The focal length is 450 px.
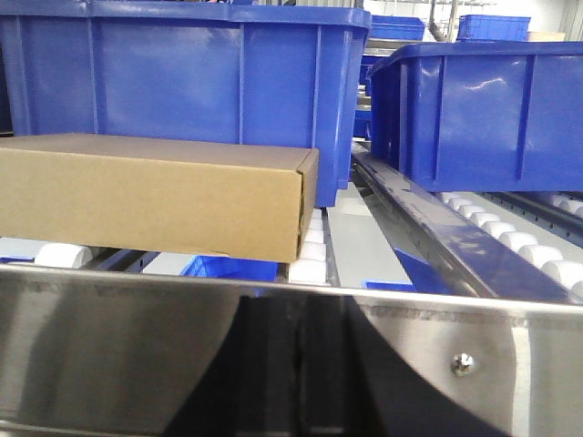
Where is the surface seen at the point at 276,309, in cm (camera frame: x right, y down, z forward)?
(-0.3, 2.4, 10.2)

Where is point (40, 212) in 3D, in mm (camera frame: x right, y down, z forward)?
(-153, 5, 277)

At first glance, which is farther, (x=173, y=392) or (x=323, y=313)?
(x=173, y=392)

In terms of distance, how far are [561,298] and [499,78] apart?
39.2 cm

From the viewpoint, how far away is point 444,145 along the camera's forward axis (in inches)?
20.99

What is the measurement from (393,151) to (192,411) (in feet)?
1.84

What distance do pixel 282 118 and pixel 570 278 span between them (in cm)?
25.1

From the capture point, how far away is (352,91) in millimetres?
408

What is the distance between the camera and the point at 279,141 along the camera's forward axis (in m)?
0.41

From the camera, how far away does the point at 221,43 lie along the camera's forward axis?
38.6 cm

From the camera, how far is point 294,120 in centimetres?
39.9

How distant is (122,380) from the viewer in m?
0.19

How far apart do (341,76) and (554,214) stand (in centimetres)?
34.8

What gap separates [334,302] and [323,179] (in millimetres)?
309

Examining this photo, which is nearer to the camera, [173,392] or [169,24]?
[173,392]

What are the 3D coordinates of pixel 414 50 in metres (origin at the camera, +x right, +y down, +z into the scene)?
(0.143, -0.178, 0.518)

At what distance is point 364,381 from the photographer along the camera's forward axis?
0.249 feet

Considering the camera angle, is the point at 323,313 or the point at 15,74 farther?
the point at 15,74

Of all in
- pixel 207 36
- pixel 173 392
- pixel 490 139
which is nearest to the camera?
pixel 173 392

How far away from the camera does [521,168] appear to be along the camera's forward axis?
525 millimetres

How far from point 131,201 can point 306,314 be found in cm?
19.0

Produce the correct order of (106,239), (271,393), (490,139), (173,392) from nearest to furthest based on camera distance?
(271,393)
(173,392)
(106,239)
(490,139)

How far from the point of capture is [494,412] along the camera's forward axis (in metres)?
0.18
